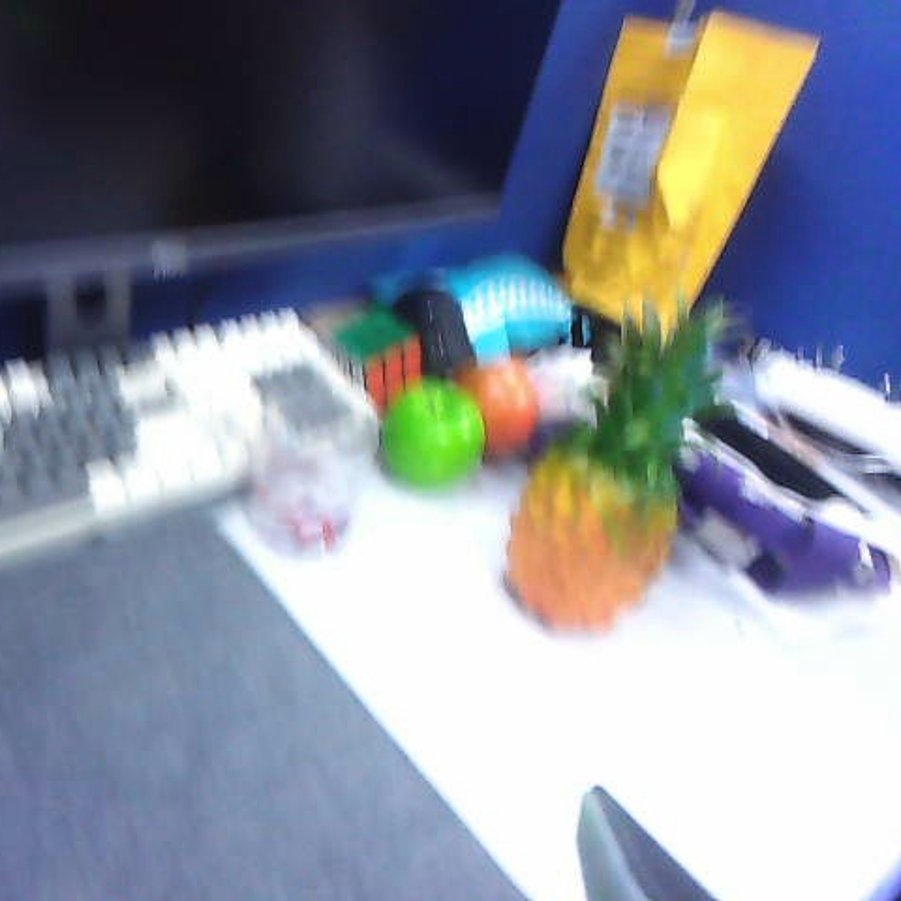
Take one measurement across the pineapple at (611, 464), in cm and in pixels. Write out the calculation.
Real size ≈ 20.4 cm
Edges: (563, 625), (656, 317)
Size in pixels = √((656 - 563)² + (625 - 317)²) = 322 px
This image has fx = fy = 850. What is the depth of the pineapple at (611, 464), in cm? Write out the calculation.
Distance = focal length · real size / size in pixels = 850 · 20.4 / 322 = 53.9 cm
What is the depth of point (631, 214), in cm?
88.3
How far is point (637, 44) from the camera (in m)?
0.862
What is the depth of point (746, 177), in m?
0.790
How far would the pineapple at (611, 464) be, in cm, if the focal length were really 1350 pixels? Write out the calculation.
Distance = focal length · real size / size in pixels = 1350 · 20.4 / 322 = 85.5 cm
